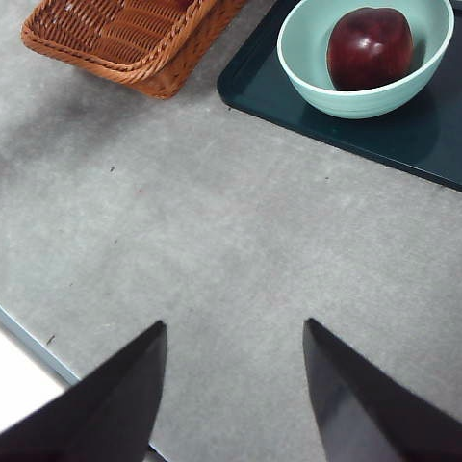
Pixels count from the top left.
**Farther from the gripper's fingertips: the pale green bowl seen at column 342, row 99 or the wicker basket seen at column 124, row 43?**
wicker basket

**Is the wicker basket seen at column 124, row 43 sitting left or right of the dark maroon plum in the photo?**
left

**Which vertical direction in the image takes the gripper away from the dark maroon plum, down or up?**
down

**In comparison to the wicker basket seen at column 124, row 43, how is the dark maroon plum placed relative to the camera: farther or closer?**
closer

